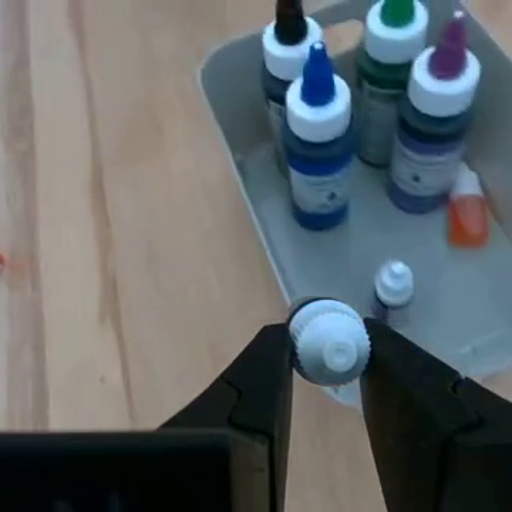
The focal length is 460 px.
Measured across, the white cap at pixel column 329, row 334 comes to 1.5 cm.
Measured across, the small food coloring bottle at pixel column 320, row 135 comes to 3.2 cm.
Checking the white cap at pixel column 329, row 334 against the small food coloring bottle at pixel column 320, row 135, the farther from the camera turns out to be the small food coloring bottle.
